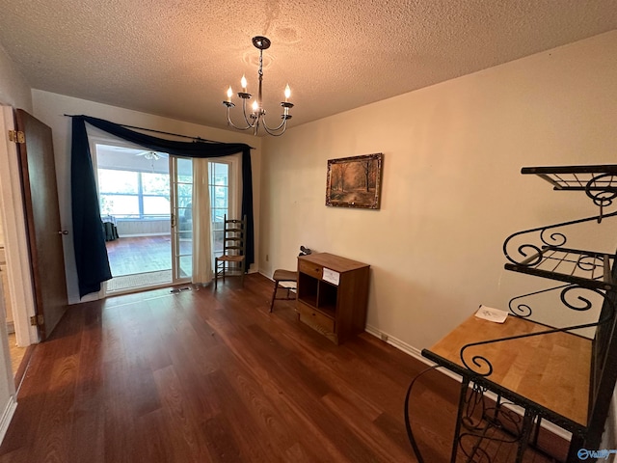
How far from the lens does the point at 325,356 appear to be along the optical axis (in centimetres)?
236

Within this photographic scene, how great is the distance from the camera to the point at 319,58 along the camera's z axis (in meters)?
1.86

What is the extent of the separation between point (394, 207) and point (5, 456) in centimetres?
307

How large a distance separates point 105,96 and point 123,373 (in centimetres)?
285

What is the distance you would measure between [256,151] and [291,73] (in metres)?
2.50

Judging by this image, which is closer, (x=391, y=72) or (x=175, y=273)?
(x=391, y=72)

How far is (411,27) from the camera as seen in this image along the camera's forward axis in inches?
58.2

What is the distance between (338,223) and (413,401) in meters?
1.87

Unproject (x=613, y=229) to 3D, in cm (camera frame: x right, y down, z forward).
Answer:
(171, -1, 143)

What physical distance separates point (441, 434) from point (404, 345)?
0.88m

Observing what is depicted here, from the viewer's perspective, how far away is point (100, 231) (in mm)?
3121

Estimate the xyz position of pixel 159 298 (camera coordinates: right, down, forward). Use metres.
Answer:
(-1.98, 0.89, 3.39)

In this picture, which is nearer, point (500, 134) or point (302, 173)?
point (500, 134)

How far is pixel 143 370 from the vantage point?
205 cm

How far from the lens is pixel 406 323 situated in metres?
2.45

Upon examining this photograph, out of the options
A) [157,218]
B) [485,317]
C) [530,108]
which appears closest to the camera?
[485,317]

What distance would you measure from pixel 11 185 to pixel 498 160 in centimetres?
383

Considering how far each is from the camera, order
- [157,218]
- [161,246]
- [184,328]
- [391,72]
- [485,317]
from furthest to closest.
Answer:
[157,218] > [161,246] > [184,328] > [391,72] > [485,317]

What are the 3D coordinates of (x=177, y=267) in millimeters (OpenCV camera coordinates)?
(-2043, 565, 3984)

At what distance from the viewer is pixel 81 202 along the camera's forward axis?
2980 millimetres

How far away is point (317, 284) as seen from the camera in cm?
284

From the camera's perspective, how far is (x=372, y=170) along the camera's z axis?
264 centimetres

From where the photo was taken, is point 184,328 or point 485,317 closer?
point 485,317
